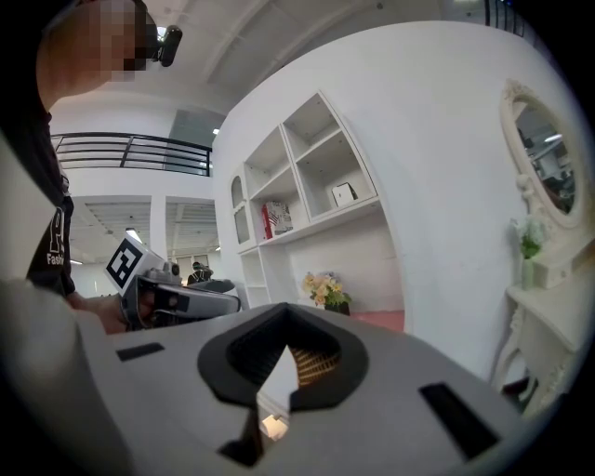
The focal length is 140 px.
Between the spot at (181, 162) and the spot at (274, 129), the one more in the foreground is the spot at (274, 129).
Along the camera's viewing axis, the spot at (324, 242) is 84.0 cm out.
The segment joining the spot at (307, 155) and the spot at (354, 146) has a length of 23.0 cm.
In the depth comparison of the spot at (354, 146) and the spot at (307, 155), the closer one is the spot at (354, 146).
The segment joining the spot at (181, 162) and the spot at (324, 242) has a length of 295.0 cm.
